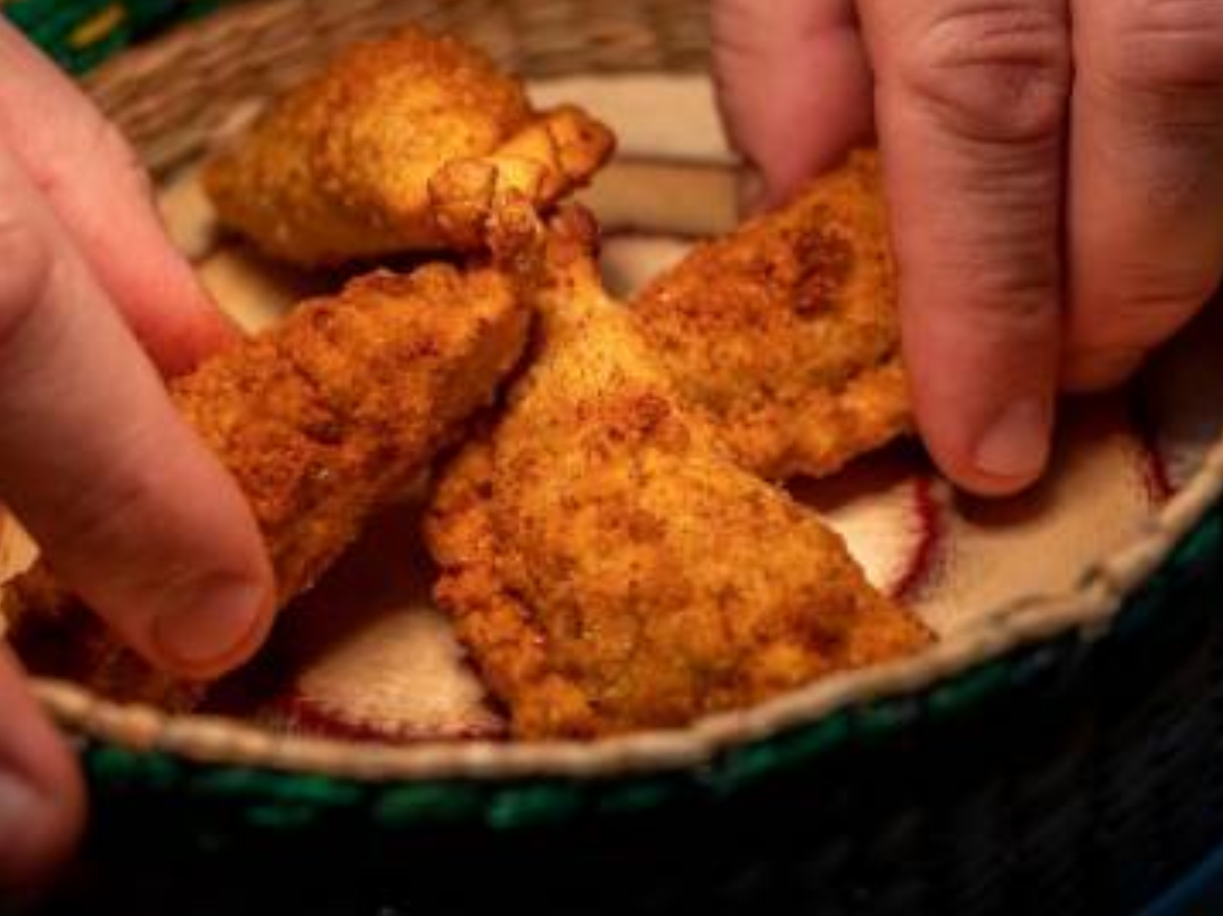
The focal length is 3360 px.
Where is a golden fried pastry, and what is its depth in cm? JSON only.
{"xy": [312, 442], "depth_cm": 35.3}
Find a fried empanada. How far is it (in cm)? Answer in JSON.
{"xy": [630, 538], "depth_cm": 34.9}
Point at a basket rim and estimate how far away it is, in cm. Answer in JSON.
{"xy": [794, 705], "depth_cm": 29.5}
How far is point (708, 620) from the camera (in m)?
0.339
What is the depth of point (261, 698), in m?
0.363
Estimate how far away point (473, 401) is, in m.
0.366
